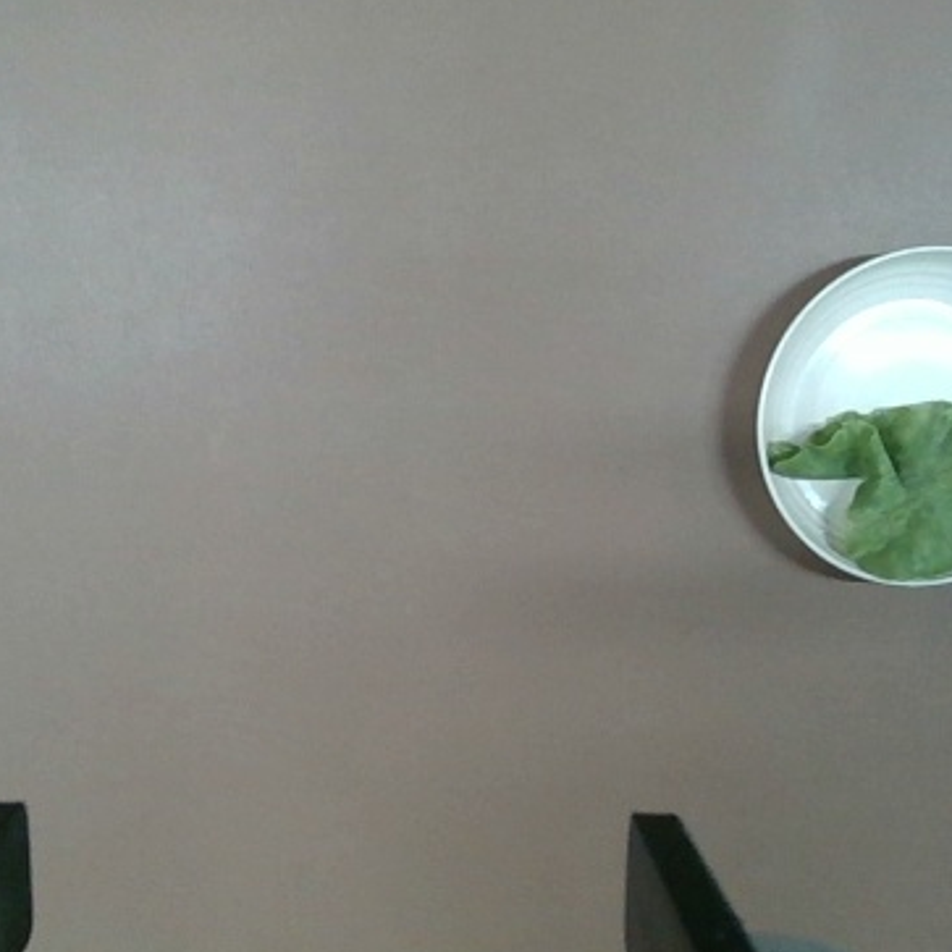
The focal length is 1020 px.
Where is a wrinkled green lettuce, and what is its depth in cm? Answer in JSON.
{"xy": [924, 507], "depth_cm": 59.7}
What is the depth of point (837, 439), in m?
0.590
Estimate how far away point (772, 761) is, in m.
0.640
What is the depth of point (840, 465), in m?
0.596
